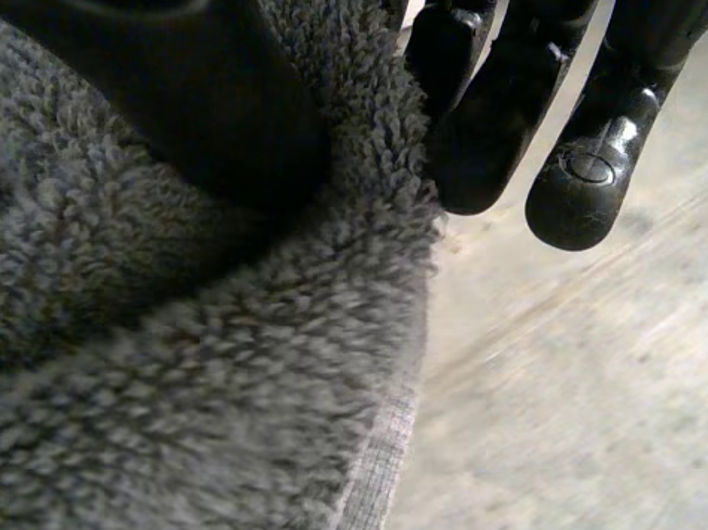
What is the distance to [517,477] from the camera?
0.619m

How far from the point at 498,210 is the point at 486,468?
36.3 centimetres

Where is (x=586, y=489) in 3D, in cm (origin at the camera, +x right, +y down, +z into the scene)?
(24.6, 23.7, 61.2)

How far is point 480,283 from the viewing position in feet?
2.491

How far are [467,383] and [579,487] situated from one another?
16.0 centimetres

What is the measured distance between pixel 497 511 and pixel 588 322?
10.48 inches

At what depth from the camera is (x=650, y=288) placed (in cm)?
75.5

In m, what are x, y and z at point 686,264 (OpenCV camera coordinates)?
(0.456, -0.001, 0.778)

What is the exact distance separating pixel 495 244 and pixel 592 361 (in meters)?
0.197

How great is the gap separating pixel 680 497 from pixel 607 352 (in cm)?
17.5

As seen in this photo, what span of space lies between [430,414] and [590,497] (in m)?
0.188

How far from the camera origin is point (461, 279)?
0.764 meters

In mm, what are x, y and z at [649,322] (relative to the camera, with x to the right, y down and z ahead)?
(375, 73, 725)

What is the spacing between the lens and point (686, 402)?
665mm

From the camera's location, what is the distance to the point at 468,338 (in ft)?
2.341

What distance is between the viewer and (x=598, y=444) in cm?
63.9

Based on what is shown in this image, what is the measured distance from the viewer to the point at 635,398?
0.668m

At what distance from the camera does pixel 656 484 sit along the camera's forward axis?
613 millimetres
